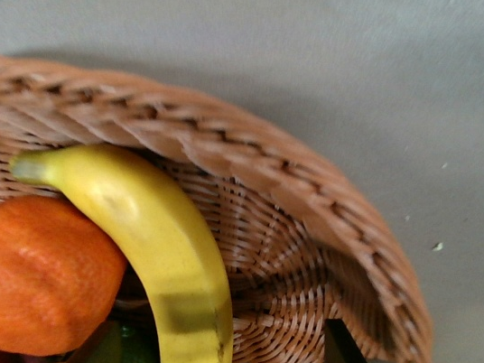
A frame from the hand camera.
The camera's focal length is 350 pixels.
**Question:** Suppose you stand behind the camera facing the same way. Which shoulder, right or left, is the banana closer to?
A: right B: left
**Answer:** B

**Question:** In photo terms, if a rope tied to the banana is pulled rightwards, does the banana move toward the centre or away from the centre?
A: away from the centre B: toward the centre
**Answer:** B

